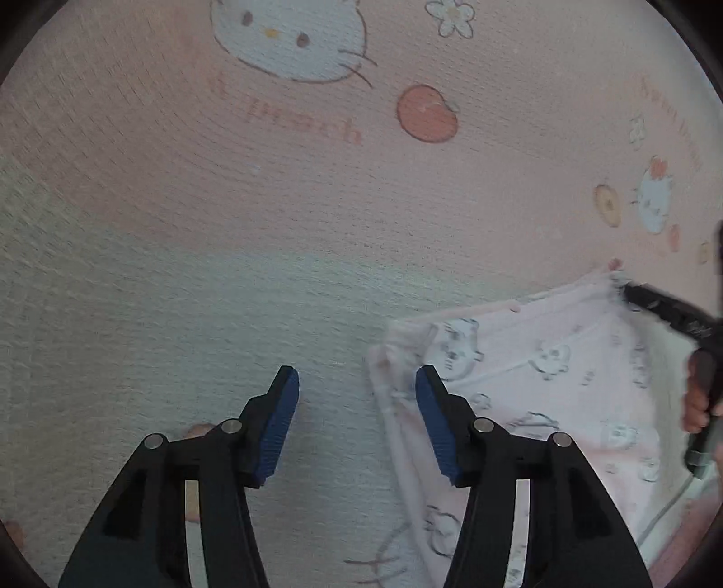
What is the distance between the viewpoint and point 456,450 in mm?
74

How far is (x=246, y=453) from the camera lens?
0.212ft
